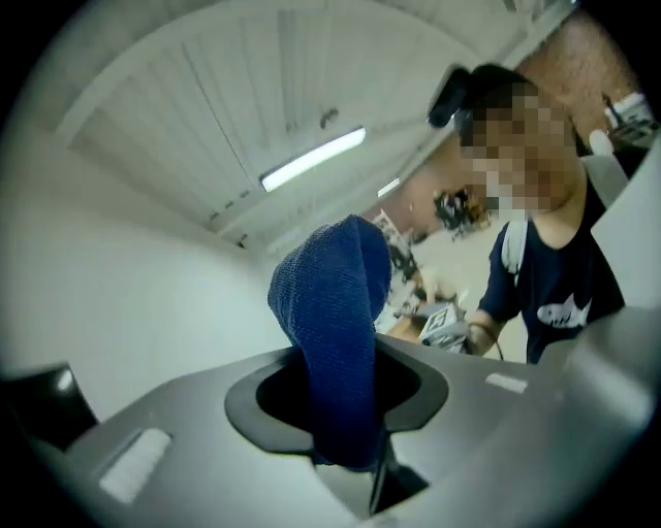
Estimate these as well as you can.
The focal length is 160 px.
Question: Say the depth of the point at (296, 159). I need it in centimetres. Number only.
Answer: 113.9

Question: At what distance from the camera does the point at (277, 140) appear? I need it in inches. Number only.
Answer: 49.8

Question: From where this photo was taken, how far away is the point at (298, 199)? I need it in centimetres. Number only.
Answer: 271.6

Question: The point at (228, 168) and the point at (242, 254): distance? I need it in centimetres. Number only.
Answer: 138.9

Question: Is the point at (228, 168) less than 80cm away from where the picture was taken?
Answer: No.

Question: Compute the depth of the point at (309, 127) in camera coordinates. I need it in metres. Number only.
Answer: 1.331

